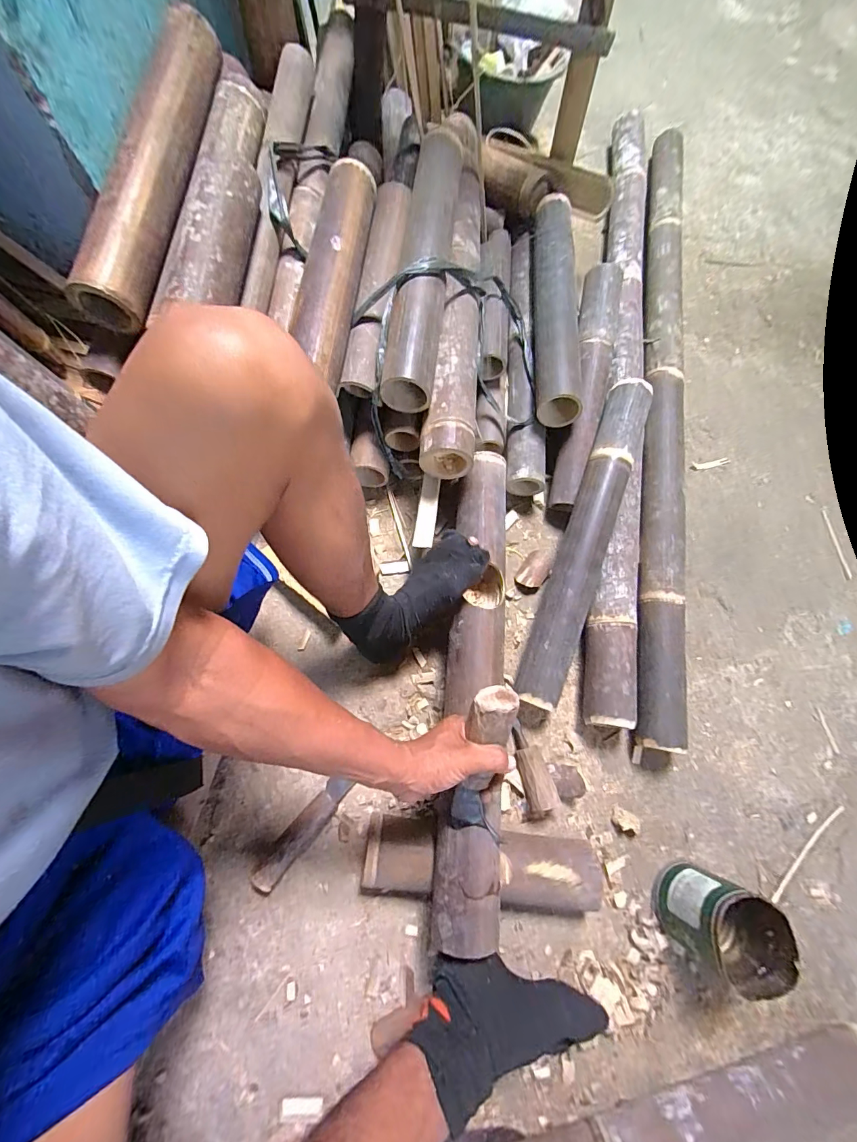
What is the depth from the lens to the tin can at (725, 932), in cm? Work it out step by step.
Edge pixels: (660, 872), (797, 983)
Actual size across the line of sight ≈ 22.4 cm
Size in pixels = √((797 − 660)² + (983 − 872)²) = 176 px
Focal length ≈ 410 px
Depth = focal length × actual size ÷ size in pixels = 410 × 22.4 ÷ 176 = 52.2 cm
